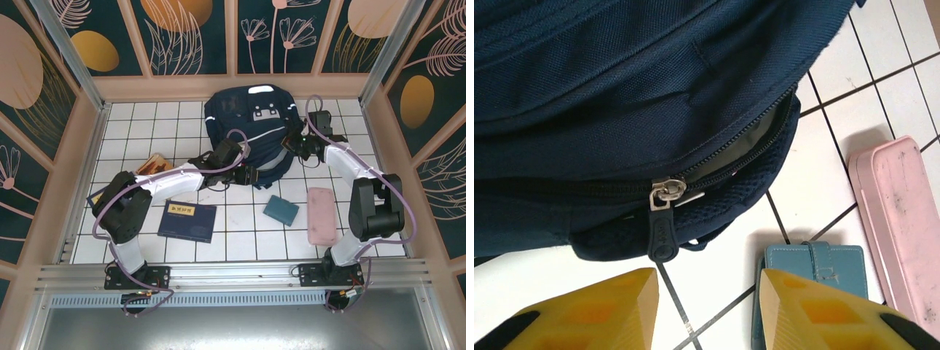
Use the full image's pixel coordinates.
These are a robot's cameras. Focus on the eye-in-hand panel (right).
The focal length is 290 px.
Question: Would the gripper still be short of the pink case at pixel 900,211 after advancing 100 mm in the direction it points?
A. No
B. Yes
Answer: B

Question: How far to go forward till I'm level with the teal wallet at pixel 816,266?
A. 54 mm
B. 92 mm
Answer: B

